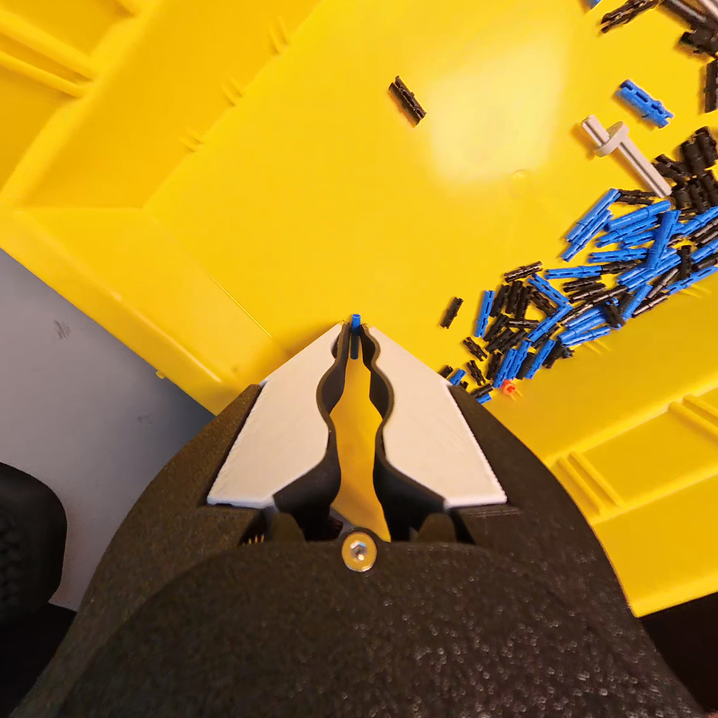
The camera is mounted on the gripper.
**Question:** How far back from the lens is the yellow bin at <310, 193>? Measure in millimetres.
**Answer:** About 126mm.

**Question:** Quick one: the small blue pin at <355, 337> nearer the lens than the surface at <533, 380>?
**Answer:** Yes.

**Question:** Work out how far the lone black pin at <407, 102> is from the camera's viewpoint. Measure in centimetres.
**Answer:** About 10.9cm.

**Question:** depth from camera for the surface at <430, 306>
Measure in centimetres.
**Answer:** About 14.9cm.

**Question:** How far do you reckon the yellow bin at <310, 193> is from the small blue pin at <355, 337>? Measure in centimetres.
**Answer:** About 6.3cm.

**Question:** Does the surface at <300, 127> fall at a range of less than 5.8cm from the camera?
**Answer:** No.

